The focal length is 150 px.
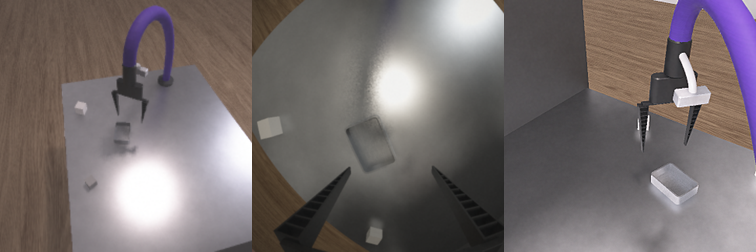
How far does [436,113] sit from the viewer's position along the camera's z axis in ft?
0.951

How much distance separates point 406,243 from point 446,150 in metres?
0.320

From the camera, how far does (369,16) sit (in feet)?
0.873

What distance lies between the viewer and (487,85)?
27.4 centimetres

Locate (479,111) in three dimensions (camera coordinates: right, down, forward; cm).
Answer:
(23.4, -3.4, 28.4)

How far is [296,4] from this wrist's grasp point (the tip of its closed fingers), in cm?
187.0

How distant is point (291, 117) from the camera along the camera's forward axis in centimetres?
30.5

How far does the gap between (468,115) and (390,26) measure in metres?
0.262

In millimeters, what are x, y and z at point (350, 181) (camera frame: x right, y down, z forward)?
(-65, 127, 319)

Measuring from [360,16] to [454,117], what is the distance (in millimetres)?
310

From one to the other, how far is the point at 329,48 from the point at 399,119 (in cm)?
21.7

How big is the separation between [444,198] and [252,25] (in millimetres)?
2459

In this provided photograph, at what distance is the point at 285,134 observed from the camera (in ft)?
1.022

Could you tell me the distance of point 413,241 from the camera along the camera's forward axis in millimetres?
343

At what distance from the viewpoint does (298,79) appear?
292 mm

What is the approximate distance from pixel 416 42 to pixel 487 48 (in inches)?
7.52

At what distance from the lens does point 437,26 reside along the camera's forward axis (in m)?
0.262

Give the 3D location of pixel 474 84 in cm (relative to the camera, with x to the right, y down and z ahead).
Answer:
(21.7, -9.6, 27.6)

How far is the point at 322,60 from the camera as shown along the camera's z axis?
285 mm
